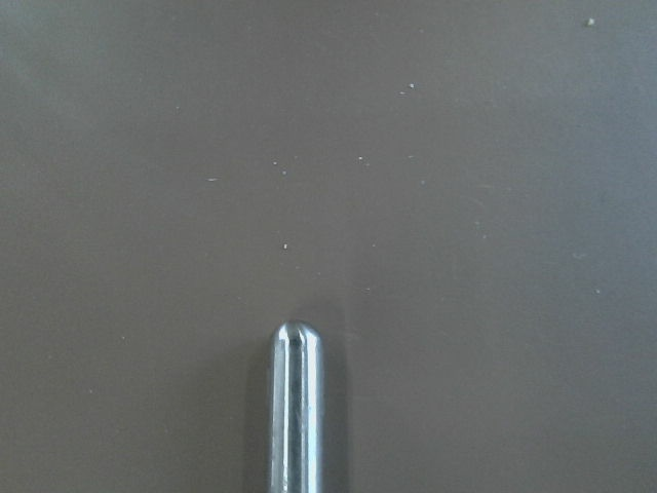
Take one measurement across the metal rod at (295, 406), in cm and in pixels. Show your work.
Real size ~ 2.2 cm
Opposite edges: (270, 406), (322, 407)
Size in pixels = sqrt((322 - 270)**2 + (407 - 406)**2) = 52 px
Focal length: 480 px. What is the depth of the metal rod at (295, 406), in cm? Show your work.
Depth = focal length * real size / size in pixels = 480 * 2.2 / 52 = 20.3 cm
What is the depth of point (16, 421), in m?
0.210
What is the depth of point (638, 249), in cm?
23.7
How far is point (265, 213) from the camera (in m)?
0.233
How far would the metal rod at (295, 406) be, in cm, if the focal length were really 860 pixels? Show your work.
Depth = focal length * real size / size in pixels = 860 * 2.2 / 52 = 36.4 cm
